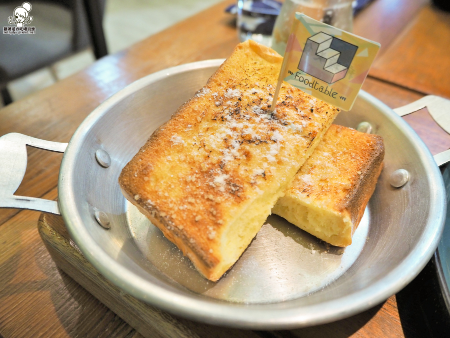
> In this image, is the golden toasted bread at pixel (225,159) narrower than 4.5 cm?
no
